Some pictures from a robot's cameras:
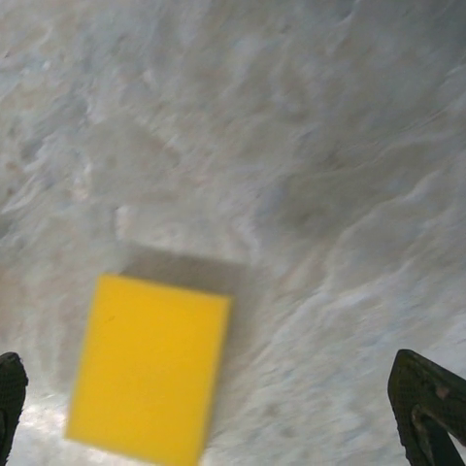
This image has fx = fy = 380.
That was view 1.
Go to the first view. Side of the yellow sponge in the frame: left.
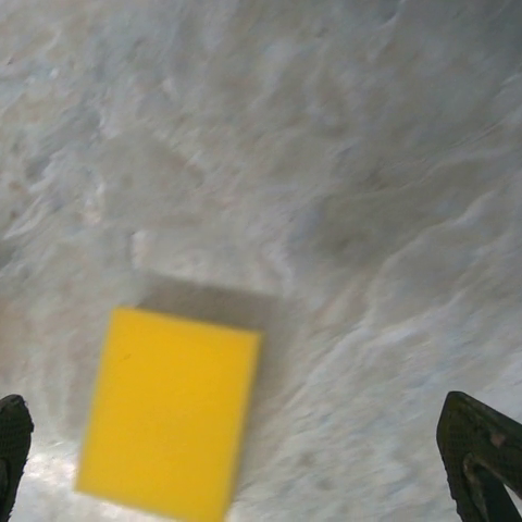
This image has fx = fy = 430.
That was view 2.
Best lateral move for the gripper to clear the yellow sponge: right.
